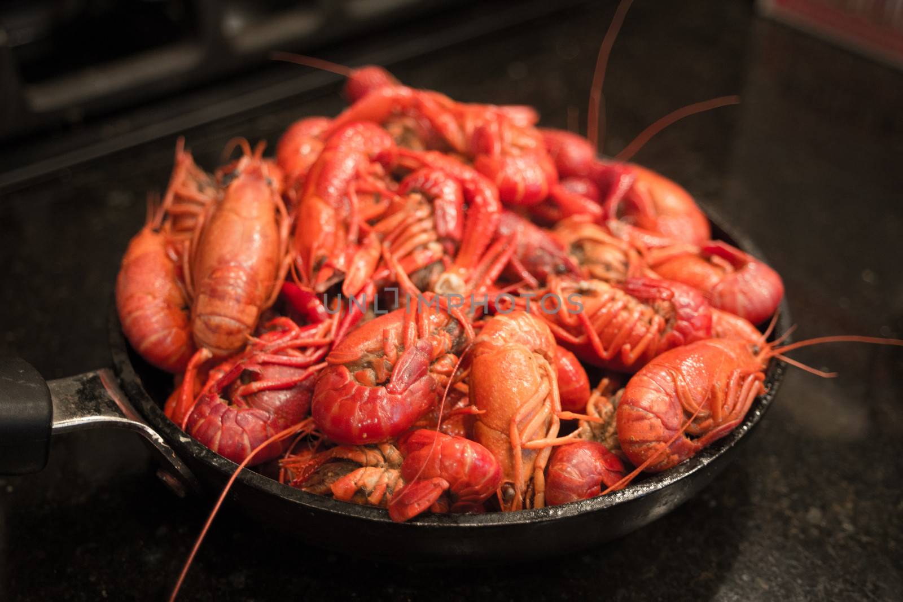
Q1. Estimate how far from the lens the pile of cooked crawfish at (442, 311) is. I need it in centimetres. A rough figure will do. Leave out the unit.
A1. 44

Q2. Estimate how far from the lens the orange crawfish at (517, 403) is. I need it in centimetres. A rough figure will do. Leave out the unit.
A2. 42

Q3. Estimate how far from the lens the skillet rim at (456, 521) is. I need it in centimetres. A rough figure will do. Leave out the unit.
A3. 39

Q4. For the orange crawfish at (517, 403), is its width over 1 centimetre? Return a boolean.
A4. True

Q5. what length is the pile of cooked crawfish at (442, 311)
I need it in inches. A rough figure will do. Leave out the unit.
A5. 10

